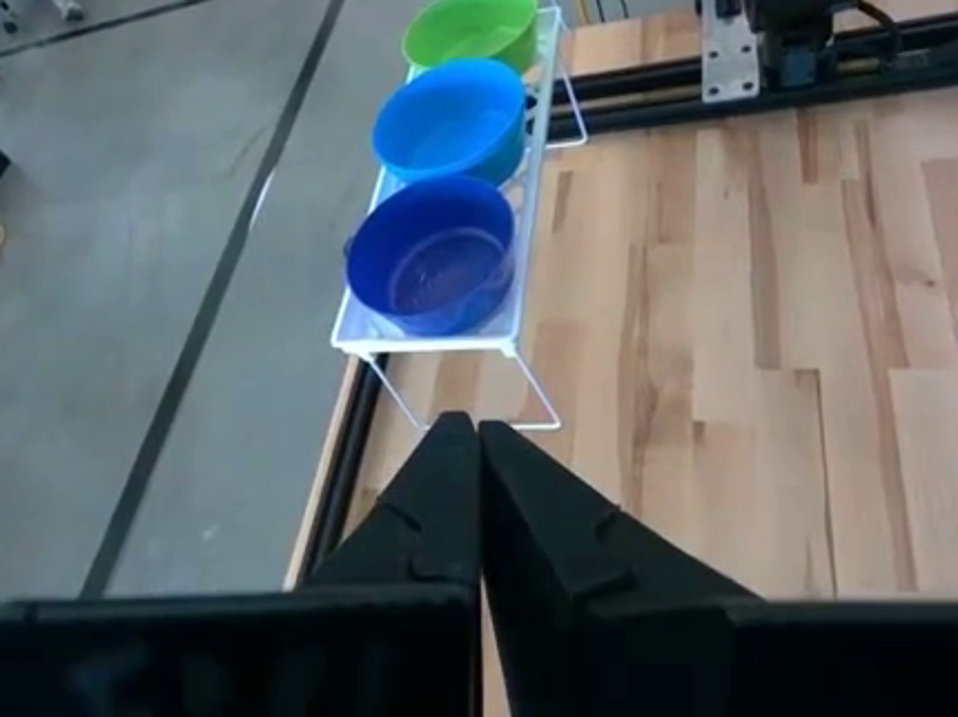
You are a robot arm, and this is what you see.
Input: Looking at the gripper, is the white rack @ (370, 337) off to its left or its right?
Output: Left, I think.
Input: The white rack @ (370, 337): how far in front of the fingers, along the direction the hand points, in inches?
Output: 14.5 inches in the pointing direction.
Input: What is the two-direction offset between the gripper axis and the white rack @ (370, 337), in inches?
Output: The in-plane displacement from the gripper axis to the white rack @ (370, 337) amounts to 1.7 inches to the left and 4.9 inches down.
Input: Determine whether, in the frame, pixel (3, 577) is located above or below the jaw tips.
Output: Pixel (3, 577) appears below the jaw tips in the frame.
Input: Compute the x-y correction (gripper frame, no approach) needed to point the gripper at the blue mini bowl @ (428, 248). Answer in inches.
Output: It's 0.2 inches to the left and 3.0 inches down in the gripper's frame.
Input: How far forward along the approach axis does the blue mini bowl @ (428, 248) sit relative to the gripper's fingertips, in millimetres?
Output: Still 427 millimetres.
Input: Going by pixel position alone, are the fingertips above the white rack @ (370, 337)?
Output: No.
